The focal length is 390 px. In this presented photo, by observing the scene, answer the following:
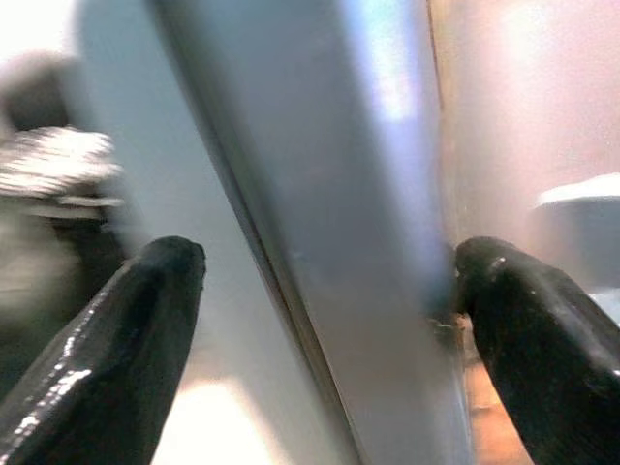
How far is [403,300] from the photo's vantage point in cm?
9.2

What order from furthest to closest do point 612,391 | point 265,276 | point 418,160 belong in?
1. point 265,276
2. point 418,160
3. point 612,391

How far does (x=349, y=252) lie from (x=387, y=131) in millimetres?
29

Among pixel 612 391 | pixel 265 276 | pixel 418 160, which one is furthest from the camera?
pixel 265 276

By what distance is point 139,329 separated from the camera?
0.065m

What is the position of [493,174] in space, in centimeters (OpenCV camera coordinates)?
(37.8, -10.8, 79.5)

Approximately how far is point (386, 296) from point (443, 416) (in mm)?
43

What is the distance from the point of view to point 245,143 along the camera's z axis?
9.4 centimetres

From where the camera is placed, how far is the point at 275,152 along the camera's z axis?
0.297 ft

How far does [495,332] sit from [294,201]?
2.06 inches

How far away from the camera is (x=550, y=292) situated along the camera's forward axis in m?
0.069

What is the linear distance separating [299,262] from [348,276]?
1.3 cm

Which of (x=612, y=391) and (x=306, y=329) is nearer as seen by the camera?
(x=612, y=391)

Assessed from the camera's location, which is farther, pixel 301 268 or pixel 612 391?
pixel 301 268

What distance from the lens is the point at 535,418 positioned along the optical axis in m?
0.070

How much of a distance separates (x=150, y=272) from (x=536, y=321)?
0.233 ft

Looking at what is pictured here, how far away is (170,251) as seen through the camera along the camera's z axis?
3.26 inches

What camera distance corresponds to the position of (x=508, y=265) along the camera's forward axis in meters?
0.079

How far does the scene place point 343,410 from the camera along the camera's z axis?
0.121 m

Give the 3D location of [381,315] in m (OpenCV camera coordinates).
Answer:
(0.018, 0.022, 0.097)

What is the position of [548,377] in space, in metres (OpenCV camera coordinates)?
(0.041, 0.025, 0.065)

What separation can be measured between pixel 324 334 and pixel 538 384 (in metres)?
0.054
